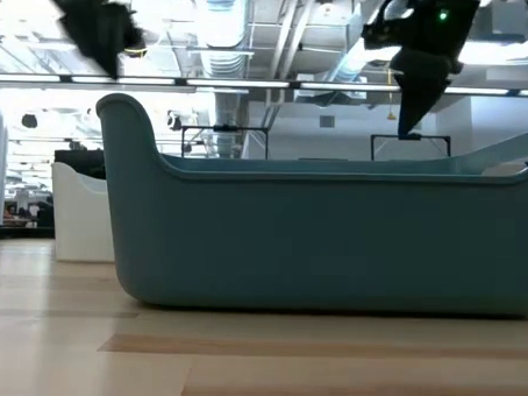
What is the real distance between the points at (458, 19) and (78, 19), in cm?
37.8
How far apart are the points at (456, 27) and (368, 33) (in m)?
0.089
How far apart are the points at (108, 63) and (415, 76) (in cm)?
29.0
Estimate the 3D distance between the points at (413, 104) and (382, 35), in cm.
8.7
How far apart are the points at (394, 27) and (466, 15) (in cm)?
7.0
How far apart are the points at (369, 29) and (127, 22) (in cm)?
26.9
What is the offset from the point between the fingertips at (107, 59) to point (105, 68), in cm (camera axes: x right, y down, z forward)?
-0.8, 0.0, 1.8
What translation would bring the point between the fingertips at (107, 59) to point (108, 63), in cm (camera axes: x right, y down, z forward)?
-0.5, -0.4, 1.9
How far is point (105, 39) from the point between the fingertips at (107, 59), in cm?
2.1
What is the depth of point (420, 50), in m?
0.373
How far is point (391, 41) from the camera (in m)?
0.439
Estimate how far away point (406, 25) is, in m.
0.427
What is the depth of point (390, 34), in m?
0.422
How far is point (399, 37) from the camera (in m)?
0.433
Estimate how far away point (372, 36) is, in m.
0.431
